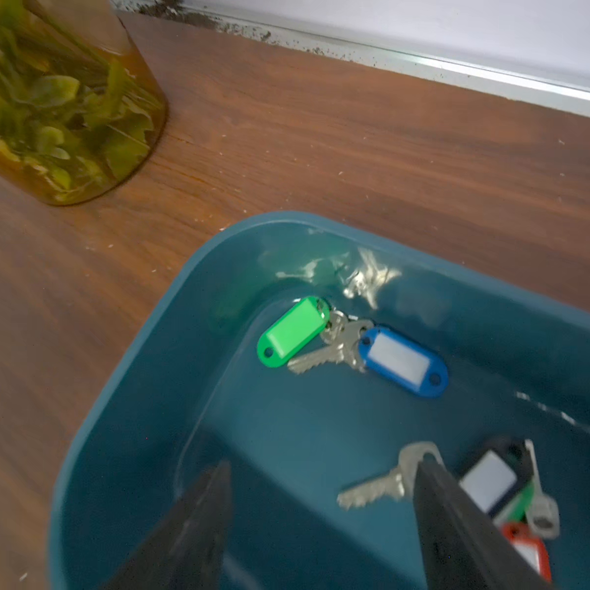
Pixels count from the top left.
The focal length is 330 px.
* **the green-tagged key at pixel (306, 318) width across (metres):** 0.020
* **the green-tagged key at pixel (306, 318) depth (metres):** 0.196
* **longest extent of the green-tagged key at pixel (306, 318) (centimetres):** 5.1
